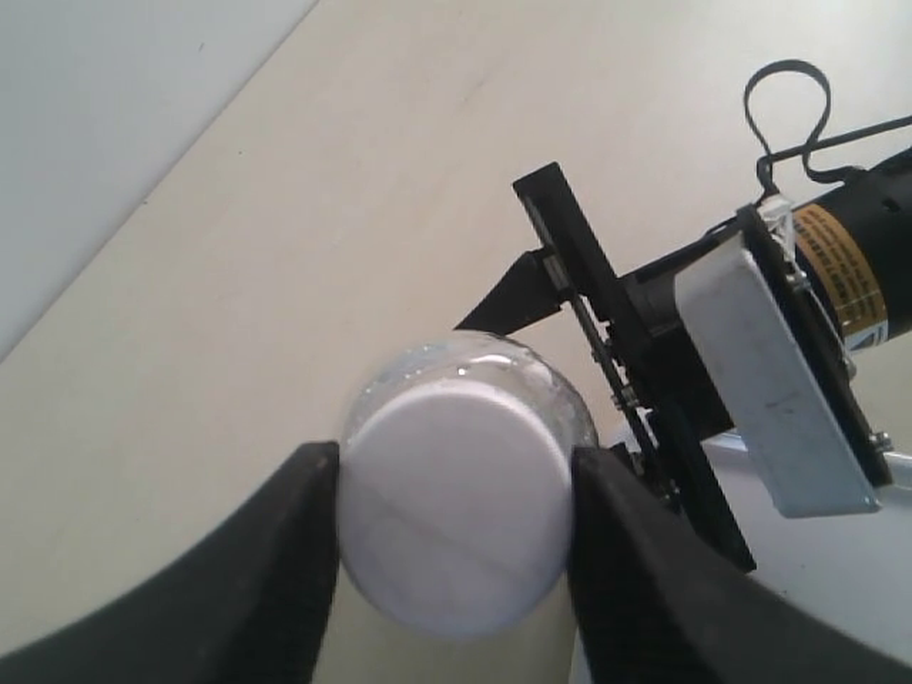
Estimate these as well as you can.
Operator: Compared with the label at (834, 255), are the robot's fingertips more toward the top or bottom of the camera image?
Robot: Bottom
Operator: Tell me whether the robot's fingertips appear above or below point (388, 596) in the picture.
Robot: Above
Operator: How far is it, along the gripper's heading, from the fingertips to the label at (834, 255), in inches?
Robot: 5 inches
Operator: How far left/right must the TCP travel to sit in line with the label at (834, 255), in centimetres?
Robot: Right 12 centimetres
